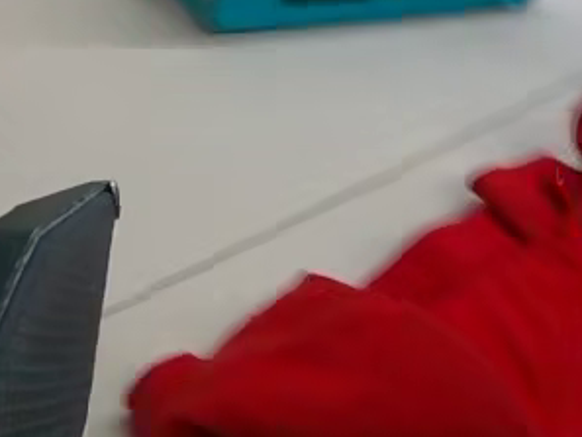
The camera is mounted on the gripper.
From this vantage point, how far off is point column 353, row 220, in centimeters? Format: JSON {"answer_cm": 26.4}
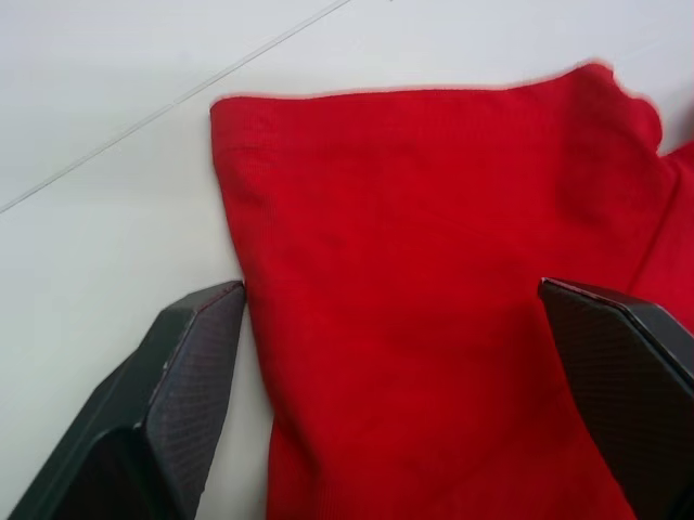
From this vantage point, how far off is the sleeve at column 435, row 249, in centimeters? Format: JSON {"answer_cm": 11.1}
